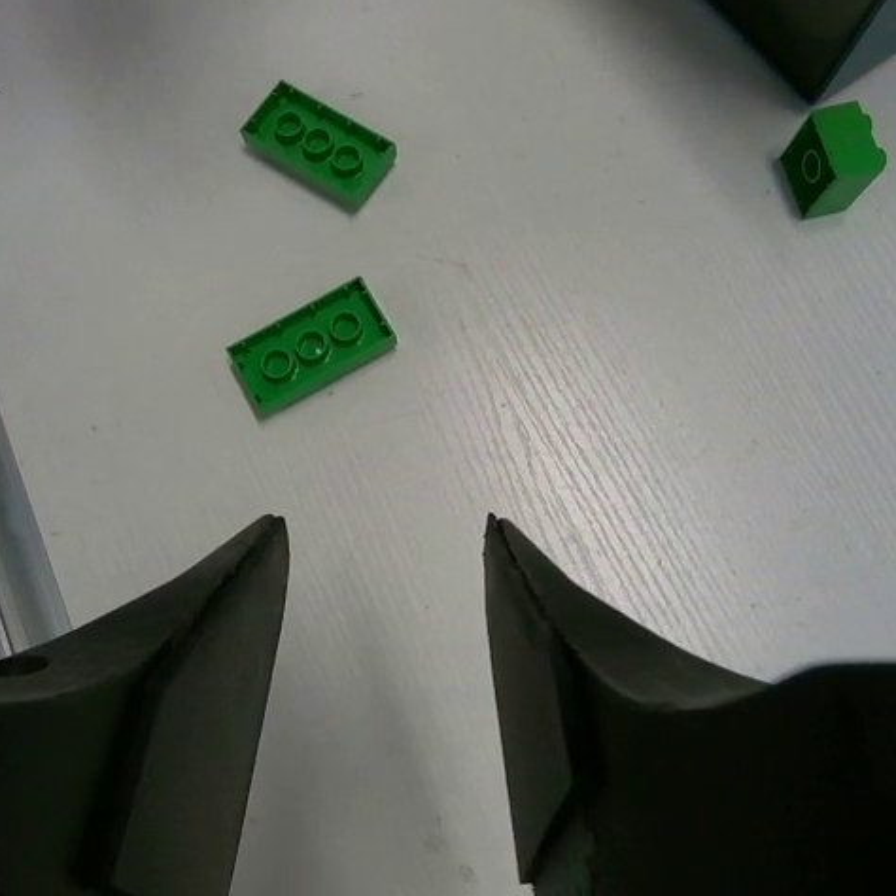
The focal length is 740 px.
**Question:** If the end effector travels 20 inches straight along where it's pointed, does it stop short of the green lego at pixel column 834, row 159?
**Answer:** no

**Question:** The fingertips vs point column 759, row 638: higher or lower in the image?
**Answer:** The fingertips are higher in the image.

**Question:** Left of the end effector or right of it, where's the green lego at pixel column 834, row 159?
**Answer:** Right, as far as I can tell.

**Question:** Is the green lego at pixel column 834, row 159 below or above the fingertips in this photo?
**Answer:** In the photo, the green lego at pixel column 834, row 159 is above the fingertips.

